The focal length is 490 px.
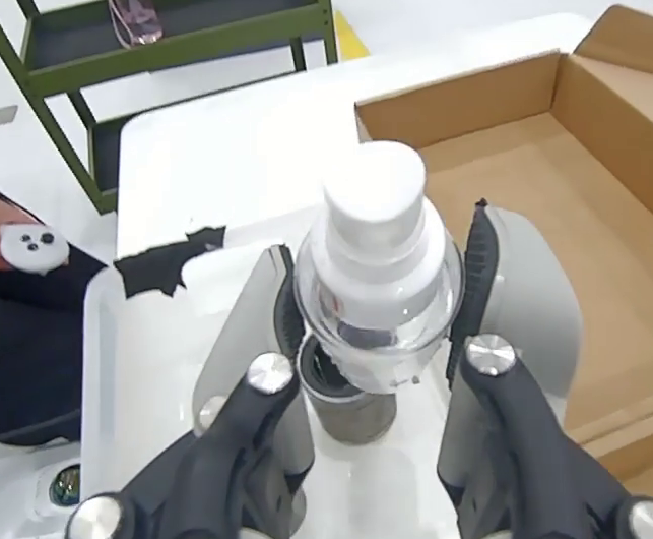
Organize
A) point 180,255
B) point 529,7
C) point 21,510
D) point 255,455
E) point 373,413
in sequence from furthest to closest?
1. point 529,7
2. point 21,510
3. point 180,255
4. point 373,413
5. point 255,455

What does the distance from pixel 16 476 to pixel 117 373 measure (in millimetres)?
422

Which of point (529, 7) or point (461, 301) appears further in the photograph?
point (529, 7)

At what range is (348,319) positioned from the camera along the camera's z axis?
10.3 centimetres

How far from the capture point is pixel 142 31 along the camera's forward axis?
3.633 feet

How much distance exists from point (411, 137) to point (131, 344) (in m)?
0.290

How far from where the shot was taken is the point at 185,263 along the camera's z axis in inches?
11.98

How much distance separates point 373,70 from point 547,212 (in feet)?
0.966

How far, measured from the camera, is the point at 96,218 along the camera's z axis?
142.5 centimetres

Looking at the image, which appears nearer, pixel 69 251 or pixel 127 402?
pixel 127 402

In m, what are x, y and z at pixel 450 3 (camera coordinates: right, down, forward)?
(0.507, -1.131, 1.952)

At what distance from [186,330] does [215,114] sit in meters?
0.306

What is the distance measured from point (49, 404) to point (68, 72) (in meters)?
0.722

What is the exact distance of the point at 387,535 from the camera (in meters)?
0.272

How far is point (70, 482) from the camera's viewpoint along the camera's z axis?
560 mm

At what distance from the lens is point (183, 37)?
102.5cm

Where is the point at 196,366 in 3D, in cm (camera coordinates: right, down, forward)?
(-9.3, 6.8, 36.2)

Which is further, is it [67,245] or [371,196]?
[67,245]

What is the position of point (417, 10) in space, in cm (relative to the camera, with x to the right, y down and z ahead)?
(36.4, -108.3, 194.3)

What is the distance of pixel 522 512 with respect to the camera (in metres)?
0.064

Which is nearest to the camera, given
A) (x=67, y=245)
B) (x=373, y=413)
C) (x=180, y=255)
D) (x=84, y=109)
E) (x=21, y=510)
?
(x=373, y=413)

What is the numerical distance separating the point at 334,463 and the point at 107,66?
1.002 meters

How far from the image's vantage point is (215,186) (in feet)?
1.591
